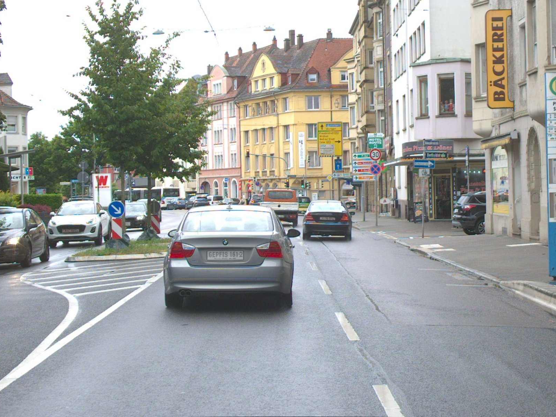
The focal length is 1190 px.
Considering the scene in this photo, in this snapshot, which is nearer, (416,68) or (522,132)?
(522,132)

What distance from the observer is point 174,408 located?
28.4 feet

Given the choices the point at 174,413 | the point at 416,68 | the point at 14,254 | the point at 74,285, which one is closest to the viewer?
the point at 174,413

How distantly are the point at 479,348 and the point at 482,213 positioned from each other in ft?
107

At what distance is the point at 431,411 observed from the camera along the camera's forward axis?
8.62 metres

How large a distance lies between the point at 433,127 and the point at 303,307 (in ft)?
134

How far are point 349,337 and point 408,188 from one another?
60577 millimetres

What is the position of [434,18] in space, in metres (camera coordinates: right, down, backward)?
(7.69, -9.30, -58.58)

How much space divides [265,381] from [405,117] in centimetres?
6428

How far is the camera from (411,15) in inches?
2727

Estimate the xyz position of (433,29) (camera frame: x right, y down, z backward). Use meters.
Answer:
(7.74, -8.84, -59.14)

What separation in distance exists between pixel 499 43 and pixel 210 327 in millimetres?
24440

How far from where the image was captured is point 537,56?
31.6 metres

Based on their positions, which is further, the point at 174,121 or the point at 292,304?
the point at 174,121

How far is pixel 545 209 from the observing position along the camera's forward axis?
34.5 metres

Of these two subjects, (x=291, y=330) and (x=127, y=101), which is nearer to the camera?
(x=291, y=330)

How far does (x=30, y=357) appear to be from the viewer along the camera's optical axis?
11610mm

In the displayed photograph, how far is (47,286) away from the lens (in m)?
21.8

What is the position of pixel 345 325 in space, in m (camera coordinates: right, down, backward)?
(0.80, 1.39, -14.21)

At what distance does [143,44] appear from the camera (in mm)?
30863

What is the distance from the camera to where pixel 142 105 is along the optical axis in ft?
99.8

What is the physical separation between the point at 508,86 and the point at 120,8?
1244cm

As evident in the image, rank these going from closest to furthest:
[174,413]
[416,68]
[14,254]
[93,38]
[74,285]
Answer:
1. [174,413]
2. [74,285]
3. [14,254]
4. [93,38]
5. [416,68]
